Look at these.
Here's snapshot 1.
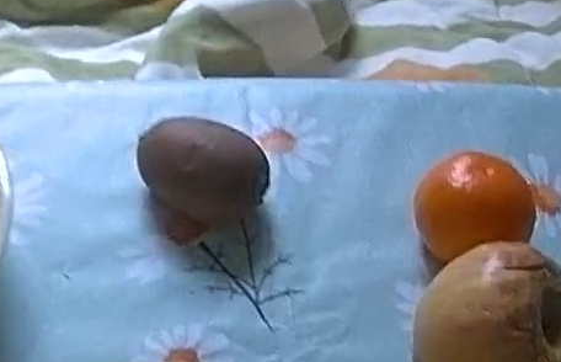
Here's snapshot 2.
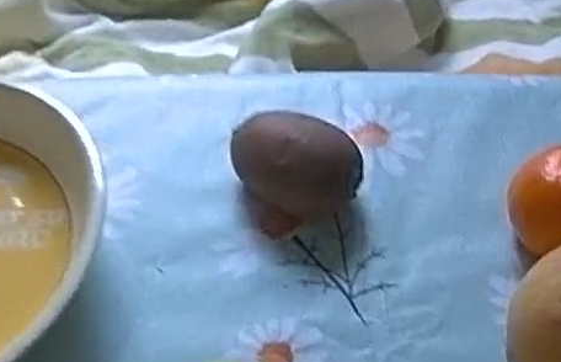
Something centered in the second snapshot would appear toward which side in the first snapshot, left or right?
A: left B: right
A: left
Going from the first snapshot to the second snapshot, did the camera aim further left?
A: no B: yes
B: yes
